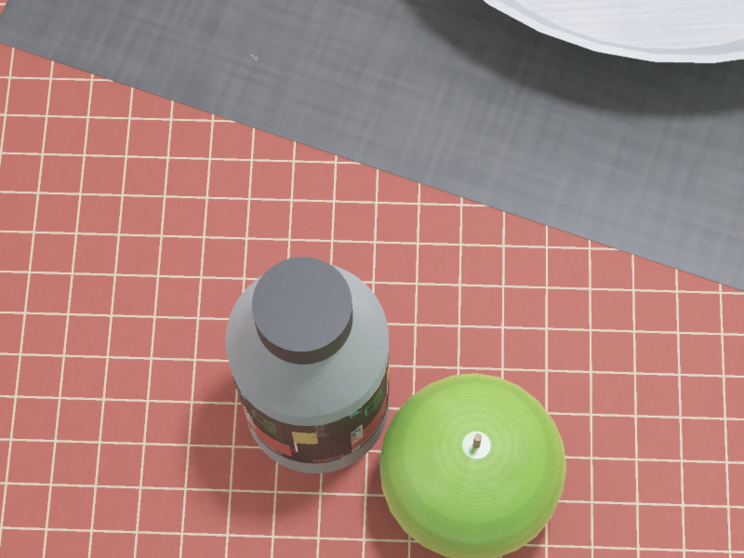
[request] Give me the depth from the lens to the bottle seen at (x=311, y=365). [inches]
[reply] approx. 20.3 inches
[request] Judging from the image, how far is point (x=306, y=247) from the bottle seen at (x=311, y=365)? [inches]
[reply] approx. 4.7 inches
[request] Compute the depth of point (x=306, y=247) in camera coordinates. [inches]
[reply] approx. 24.8 inches
